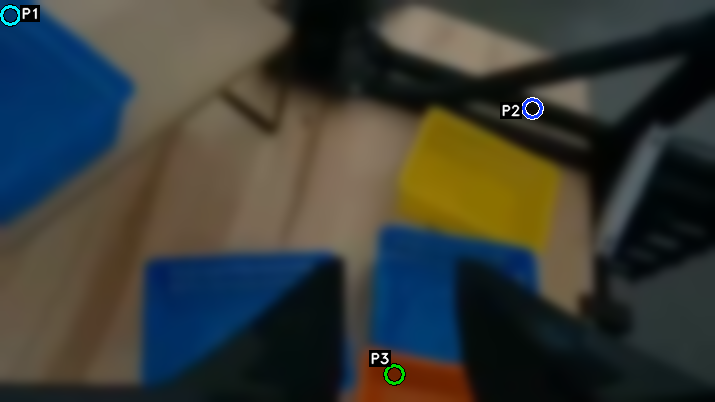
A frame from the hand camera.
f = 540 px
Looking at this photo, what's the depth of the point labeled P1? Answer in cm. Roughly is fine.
34 cm
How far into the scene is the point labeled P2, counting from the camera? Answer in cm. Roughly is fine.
66 cm
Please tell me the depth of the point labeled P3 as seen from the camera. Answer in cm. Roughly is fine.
45 cm
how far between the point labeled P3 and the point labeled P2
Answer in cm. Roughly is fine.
38 cm
